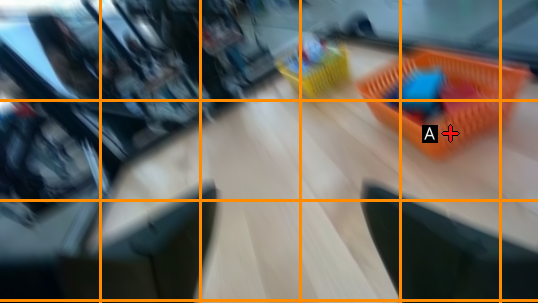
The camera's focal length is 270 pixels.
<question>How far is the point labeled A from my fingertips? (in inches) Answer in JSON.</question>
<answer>{"result_in": 9.4}</answer>
